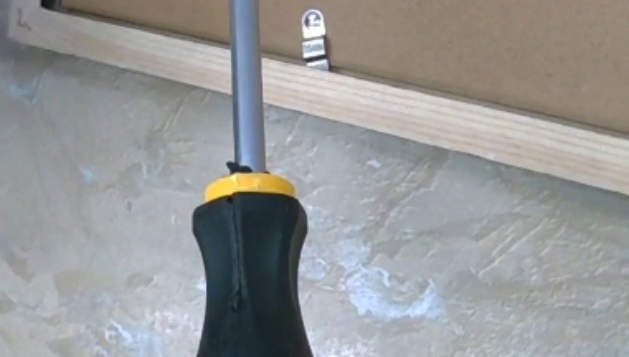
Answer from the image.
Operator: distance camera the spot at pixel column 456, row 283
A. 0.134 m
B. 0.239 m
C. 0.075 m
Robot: B.
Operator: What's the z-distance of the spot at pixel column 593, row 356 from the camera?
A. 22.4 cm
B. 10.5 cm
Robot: A.
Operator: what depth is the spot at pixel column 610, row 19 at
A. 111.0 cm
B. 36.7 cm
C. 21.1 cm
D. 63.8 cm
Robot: C.
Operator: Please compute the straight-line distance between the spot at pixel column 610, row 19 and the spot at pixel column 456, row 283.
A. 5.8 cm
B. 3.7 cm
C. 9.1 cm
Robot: C.
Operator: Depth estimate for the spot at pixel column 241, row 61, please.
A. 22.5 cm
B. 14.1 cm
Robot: B.
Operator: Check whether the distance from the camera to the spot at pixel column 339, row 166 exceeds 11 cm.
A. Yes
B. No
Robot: A.
